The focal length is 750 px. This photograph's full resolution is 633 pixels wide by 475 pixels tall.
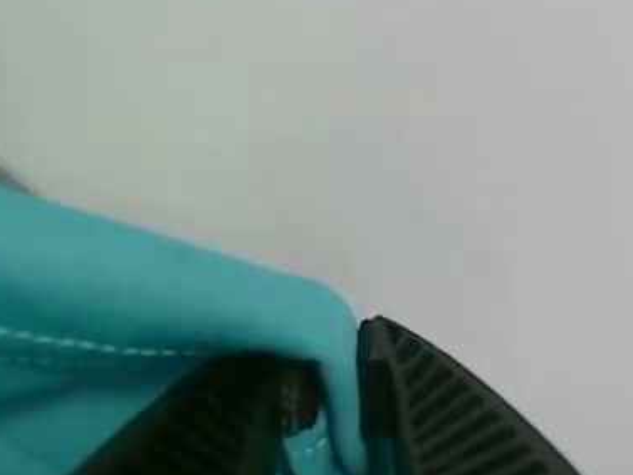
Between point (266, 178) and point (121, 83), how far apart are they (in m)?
0.074

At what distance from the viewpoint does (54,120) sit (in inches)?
13.94

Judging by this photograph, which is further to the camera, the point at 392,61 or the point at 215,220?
the point at 215,220

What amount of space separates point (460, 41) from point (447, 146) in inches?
1.78

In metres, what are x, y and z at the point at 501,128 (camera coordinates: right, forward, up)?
(0.075, 0.301, 0.045)

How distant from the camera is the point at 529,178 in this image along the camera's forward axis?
1.015ft

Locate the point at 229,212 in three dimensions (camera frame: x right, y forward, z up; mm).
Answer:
(-40, 357, 12)

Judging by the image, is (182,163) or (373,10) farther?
(182,163)

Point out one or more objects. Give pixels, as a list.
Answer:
- teal shirt (47, 331)

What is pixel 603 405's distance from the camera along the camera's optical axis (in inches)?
14.22

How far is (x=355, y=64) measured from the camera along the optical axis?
0.303 metres

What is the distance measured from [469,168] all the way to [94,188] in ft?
0.577

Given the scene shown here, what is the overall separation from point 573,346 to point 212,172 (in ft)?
0.610

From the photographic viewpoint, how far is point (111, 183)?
36.4cm

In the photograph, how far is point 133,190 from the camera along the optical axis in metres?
0.363

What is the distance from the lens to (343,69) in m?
0.305

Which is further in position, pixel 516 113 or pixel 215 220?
pixel 215 220

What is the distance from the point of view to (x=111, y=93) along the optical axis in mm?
339
